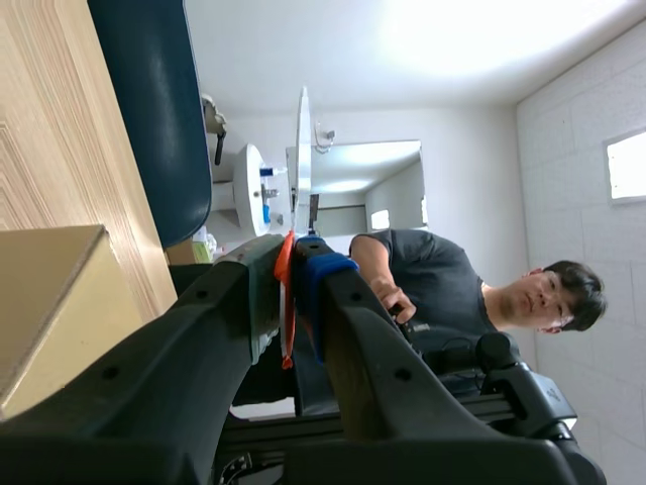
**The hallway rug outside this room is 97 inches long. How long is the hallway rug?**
97 inches

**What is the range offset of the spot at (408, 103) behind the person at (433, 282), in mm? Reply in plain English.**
It's 1546 millimeters deeper.

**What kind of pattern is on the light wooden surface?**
Wood grain

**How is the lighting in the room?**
The room is brightly lit, with a washed-out glare on part of the white ceiling.

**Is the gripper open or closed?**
Closed

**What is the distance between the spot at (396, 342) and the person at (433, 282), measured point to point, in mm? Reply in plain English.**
About 1063 millimeters, straight-line.

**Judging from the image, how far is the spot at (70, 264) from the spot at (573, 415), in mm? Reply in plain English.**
roughly 985 millimeters

